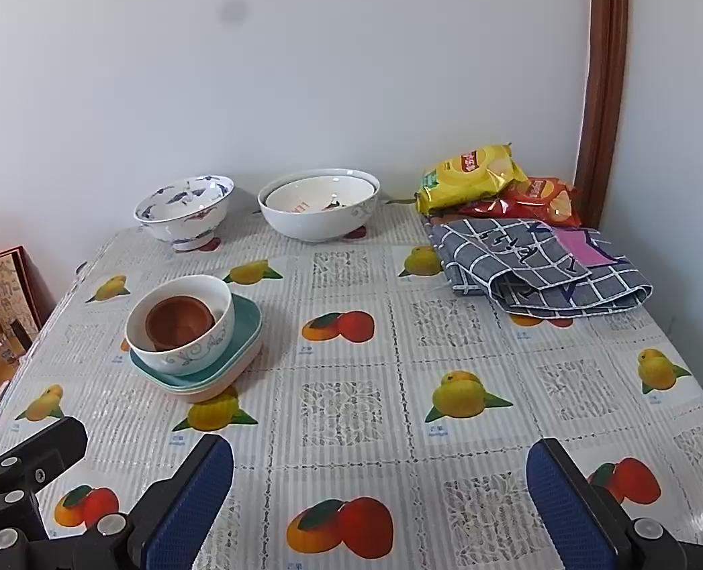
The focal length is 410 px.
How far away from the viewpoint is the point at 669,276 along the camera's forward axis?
53.5 centimetres

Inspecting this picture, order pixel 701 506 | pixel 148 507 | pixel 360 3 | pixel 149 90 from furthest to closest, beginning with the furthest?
pixel 149 90 > pixel 360 3 > pixel 701 506 > pixel 148 507

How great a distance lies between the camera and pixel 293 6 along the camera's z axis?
1.916 ft

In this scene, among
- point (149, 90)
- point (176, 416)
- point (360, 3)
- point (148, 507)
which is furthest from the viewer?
point (149, 90)

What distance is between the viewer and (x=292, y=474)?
323mm

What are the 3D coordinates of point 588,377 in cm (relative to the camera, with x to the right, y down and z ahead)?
(25.1, 9.4, 37.9)

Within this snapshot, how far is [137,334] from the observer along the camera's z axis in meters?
0.385

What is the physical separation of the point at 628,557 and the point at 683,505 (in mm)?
329

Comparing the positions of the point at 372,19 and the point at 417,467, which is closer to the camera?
the point at 417,467

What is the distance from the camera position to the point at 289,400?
1.282 ft

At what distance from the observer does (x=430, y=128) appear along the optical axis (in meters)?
0.714

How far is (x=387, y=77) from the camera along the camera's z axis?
0.663 metres

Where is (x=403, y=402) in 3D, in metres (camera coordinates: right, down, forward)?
(0.049, 0.111, 0.379)

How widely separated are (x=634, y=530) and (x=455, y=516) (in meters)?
0.253

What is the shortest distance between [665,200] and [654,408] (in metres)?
0.393

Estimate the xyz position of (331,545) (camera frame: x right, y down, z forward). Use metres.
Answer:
(-0.018, 0.195, 0.267)

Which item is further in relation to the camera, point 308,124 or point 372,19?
point 308,124

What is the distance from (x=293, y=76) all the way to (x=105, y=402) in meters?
0.583

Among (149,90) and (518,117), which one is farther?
(518,117)

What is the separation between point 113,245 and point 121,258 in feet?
0.256

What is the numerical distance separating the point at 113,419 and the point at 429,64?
71.4 cm

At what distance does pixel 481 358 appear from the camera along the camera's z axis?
41.9 centimetres

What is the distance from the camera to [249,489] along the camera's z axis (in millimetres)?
310
